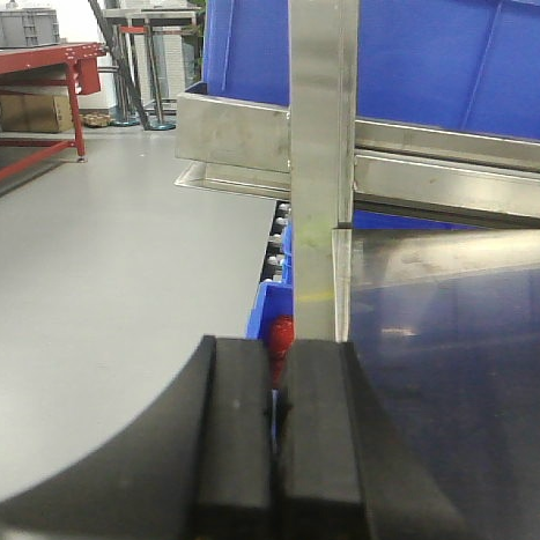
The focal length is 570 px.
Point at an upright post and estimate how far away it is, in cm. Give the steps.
Position in the image: (322, 162)
Opposite edges: (290, 171), (353, 171)
Size in pixels = 353 - 290 = 63 px
True size ≈ 6.1 cm
Distance = focal length × true size / size in pixels = 570 × 6.1 / 63 = 55.2 cm
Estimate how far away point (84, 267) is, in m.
2.254
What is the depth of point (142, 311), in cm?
194.4
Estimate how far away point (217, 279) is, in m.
2.245
